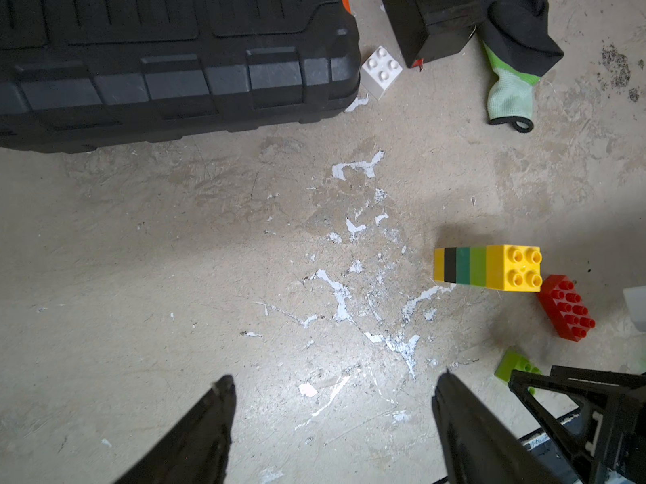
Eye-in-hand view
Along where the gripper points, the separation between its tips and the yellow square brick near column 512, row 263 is 10.7 cm.
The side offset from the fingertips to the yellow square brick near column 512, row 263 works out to 12.5 cm right.
